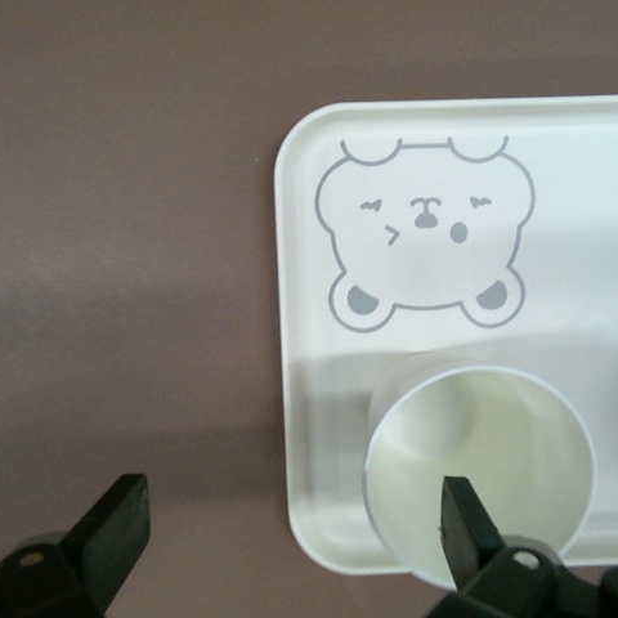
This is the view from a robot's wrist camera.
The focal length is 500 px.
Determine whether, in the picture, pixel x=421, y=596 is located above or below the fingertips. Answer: below
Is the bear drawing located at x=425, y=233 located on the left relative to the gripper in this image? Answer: no
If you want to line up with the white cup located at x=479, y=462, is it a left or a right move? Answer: right
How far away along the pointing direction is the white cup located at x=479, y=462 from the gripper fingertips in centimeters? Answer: 7.8
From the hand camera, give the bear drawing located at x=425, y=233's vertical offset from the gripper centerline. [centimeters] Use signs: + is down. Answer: -9.4
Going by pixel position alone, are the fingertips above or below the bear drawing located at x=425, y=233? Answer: below
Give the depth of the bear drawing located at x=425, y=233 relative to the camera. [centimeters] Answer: 23.7
